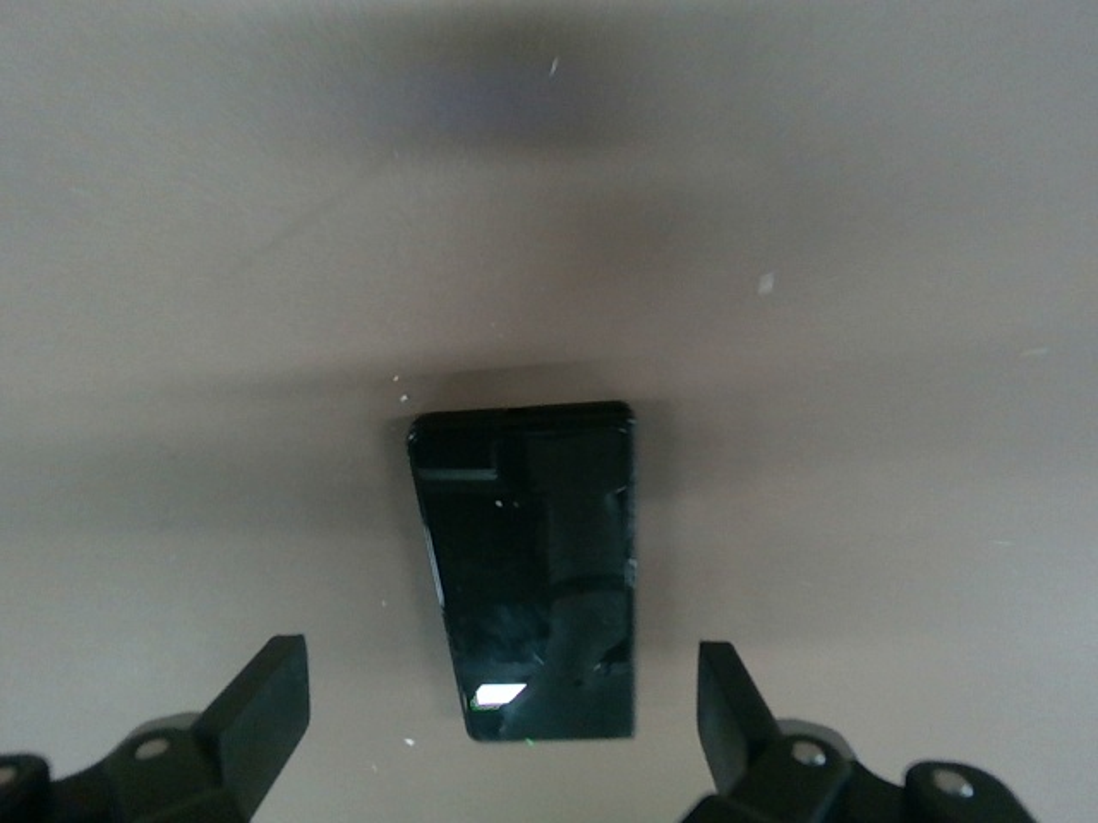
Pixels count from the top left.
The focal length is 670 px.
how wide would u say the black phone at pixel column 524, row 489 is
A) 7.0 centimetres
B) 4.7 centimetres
A
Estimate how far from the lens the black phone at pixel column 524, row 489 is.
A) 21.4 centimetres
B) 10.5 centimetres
A
